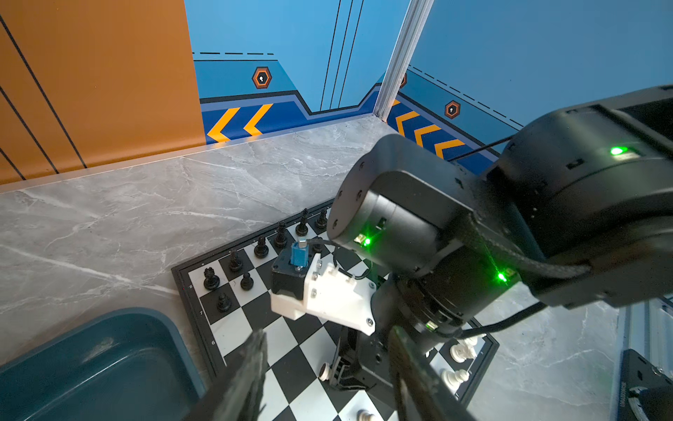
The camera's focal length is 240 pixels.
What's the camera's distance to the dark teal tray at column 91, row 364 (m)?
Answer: About 0.219 metres
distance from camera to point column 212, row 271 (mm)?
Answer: About 275 millimetres
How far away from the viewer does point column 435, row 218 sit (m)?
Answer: About 0.127 metres
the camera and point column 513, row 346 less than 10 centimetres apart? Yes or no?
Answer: No
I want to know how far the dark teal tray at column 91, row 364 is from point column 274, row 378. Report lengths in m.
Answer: About 0.170 metres
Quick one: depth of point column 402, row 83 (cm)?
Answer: About 77.2 centimetres
